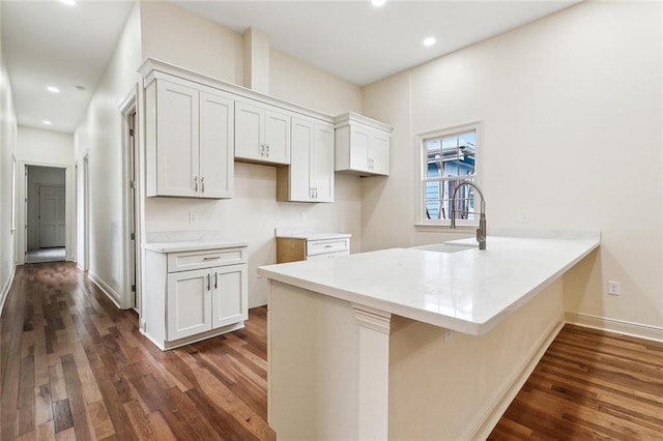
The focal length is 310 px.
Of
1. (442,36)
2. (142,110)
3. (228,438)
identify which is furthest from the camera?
(442,36)

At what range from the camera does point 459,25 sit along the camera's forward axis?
11.3 feet

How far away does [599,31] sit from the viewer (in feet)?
9.68

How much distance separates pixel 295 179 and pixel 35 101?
545 centimetres

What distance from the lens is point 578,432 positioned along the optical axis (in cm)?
156

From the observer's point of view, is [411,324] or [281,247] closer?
[411,324]

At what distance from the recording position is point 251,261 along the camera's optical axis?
367 centimetres

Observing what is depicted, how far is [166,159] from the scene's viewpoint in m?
2.69

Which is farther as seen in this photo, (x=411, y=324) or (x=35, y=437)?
(x=35, y=437)

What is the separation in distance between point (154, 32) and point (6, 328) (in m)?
3.15

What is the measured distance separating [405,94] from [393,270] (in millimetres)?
3816

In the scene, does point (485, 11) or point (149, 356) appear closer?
point (149, 356)

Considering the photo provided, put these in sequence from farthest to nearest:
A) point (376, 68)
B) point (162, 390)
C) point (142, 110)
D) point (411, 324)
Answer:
point (376, 68) > point (142, 110) > point (162, 390) > point (411, 324)

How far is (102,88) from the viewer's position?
459 cm

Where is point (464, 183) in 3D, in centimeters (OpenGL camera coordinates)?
(95, 26, -219)

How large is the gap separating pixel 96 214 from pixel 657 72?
7.06 m

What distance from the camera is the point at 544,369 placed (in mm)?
2197

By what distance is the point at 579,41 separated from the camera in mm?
3055

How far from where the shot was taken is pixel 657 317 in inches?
107

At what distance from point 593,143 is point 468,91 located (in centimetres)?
146

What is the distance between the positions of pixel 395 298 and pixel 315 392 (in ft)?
2.01

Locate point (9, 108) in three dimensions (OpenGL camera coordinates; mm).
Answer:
(-4786, 1673, -4586)

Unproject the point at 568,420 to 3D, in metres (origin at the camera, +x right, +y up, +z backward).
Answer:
(1.27, -1.07, -1.65)
